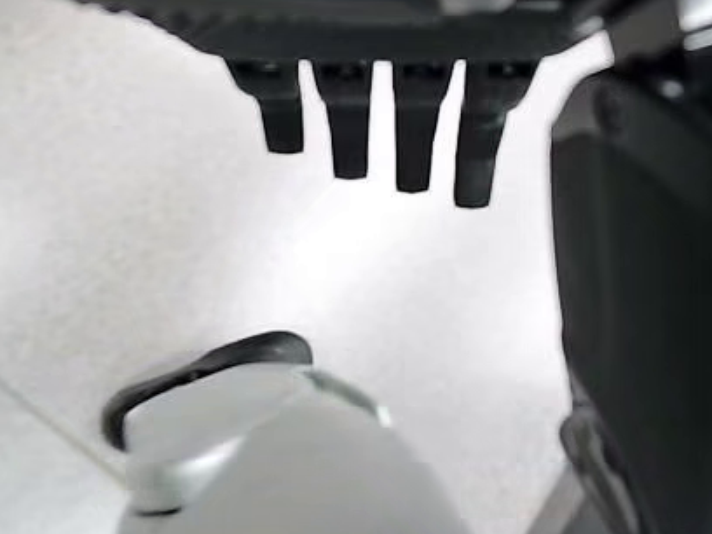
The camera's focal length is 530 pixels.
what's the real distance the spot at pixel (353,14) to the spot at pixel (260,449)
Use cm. About 17.4 centimeters
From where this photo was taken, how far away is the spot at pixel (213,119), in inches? About 20.5 inches
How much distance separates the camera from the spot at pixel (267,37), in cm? About 7.3 centimeters
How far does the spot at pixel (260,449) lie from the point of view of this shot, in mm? About 203 millimeters
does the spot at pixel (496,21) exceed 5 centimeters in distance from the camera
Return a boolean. True
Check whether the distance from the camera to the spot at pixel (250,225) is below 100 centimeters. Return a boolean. True
